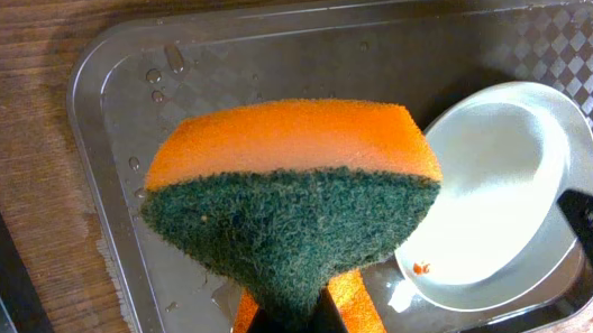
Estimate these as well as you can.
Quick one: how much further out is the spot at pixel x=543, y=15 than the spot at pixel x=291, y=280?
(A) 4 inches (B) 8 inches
B
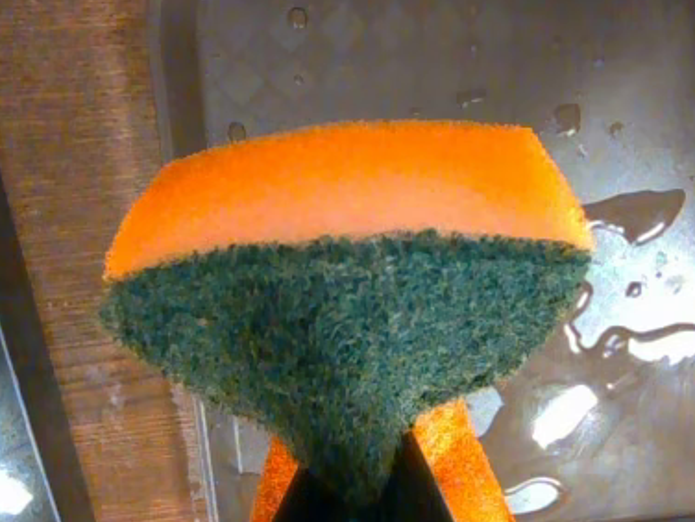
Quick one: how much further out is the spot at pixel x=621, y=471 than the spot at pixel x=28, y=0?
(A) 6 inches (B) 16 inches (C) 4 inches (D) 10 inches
C
